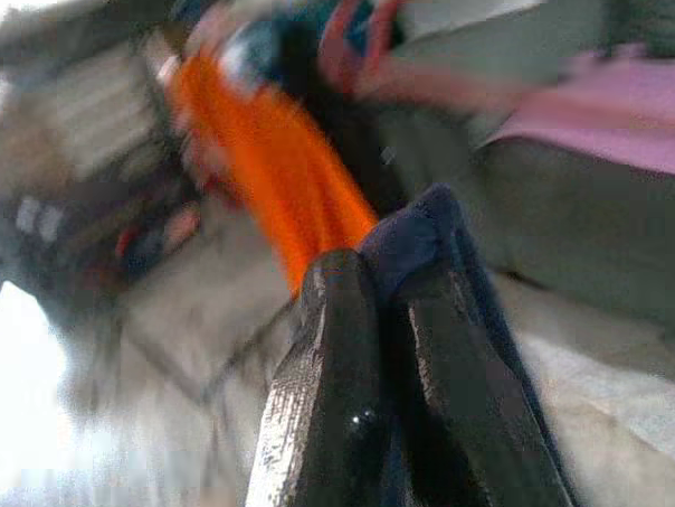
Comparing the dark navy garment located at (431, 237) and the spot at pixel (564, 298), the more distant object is the spot at pixel (564, 298).
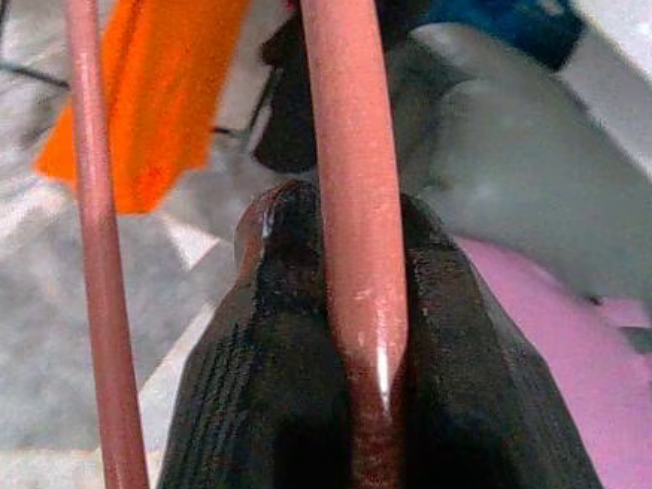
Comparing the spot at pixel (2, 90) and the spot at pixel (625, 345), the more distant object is the spot at pixel (2, 90).
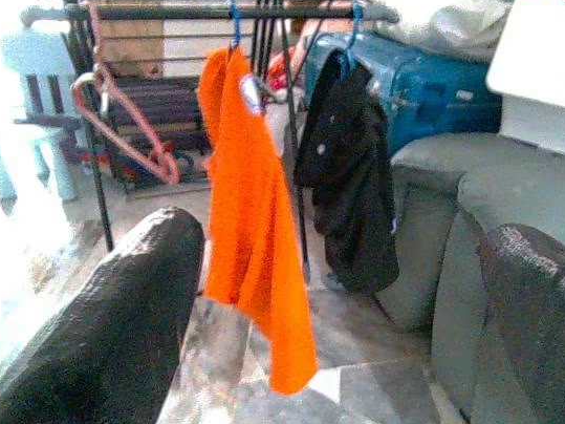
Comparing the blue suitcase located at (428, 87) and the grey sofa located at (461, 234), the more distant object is the blue suitcase.
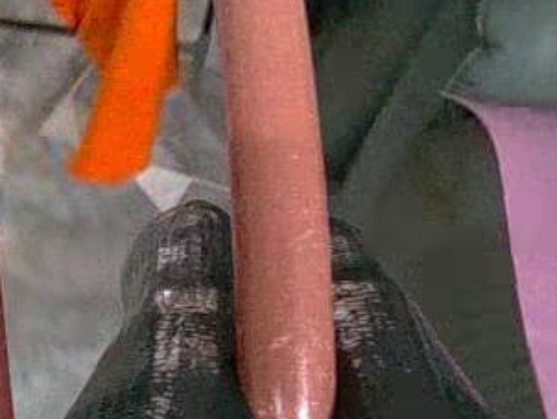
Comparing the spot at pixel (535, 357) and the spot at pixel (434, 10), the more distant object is the spot at pixel (434, 10).
